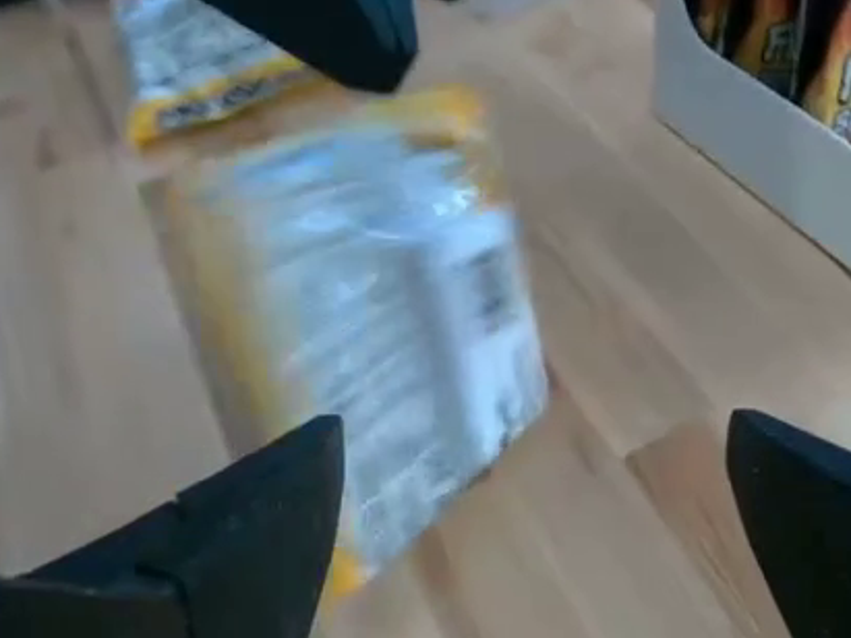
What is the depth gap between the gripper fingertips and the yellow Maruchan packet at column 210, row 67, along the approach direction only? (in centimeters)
Something like 29.2 cm.
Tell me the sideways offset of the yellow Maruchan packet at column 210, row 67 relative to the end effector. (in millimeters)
157 mm to the left, approximately.
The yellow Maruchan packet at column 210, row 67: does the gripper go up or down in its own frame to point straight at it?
Go up.
